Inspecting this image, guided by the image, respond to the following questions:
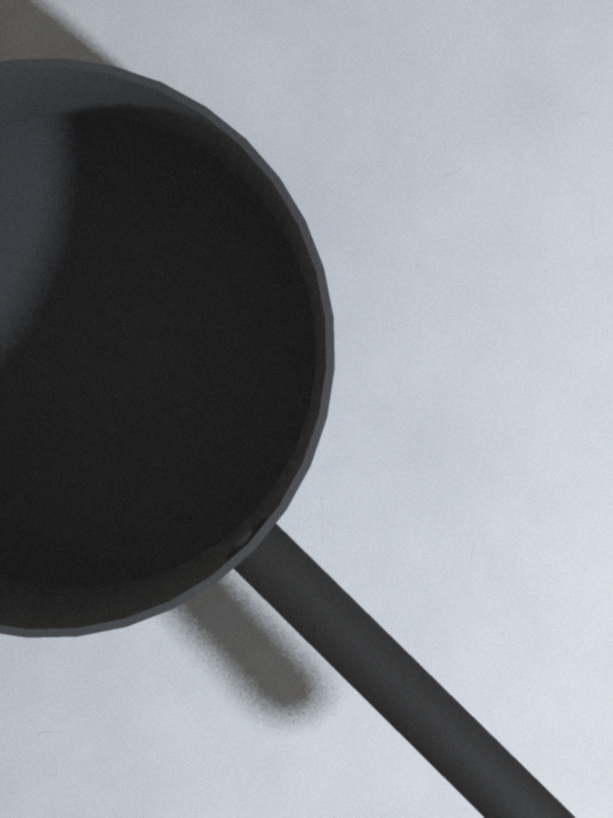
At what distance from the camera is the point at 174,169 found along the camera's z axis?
840 mm

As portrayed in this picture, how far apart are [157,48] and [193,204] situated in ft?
0.21

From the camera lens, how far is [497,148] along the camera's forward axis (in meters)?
0.84

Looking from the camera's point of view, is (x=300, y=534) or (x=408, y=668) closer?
(x=408, y=668)

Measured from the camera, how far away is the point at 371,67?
2.768 feet

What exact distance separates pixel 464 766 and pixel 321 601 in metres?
0.07

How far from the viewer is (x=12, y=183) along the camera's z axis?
2.757ft

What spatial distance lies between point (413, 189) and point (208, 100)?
89 millimetres

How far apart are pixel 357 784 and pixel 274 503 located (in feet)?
0.49

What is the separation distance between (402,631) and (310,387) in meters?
0.10

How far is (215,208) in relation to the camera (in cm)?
84.1

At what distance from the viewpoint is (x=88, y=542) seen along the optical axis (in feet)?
2.77

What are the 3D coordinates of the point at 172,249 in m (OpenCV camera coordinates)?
(-0.053, -0.063, 0.841)

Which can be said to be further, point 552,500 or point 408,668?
point 552,500

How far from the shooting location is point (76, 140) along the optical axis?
33.07 inches

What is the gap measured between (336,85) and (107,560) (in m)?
0.21

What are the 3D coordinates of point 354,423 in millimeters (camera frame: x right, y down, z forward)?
(19, 6, 846)

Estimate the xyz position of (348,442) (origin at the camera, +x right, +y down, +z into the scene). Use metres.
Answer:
(0.017, 0.013, 0.846)

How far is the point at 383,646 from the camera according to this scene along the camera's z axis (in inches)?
28.55

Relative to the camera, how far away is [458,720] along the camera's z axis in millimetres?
719

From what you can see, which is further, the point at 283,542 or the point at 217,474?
the point at 217,474
